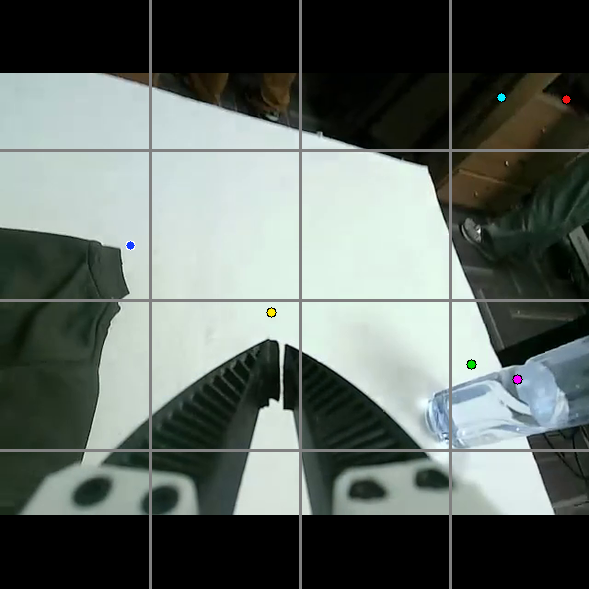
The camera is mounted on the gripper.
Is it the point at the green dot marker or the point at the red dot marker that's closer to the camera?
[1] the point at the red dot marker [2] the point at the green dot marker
2
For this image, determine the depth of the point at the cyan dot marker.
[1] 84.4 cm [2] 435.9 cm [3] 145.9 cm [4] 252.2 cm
3
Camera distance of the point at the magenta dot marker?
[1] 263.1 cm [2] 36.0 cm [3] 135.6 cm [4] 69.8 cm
2
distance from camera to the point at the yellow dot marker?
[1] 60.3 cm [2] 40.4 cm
2
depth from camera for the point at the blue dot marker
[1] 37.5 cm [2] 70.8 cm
1
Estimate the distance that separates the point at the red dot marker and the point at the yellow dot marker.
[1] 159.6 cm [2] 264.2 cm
1
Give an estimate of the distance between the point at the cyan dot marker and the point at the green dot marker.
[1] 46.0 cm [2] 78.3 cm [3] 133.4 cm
3
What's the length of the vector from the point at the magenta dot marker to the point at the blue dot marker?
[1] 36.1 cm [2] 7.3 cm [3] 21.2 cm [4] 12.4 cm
1
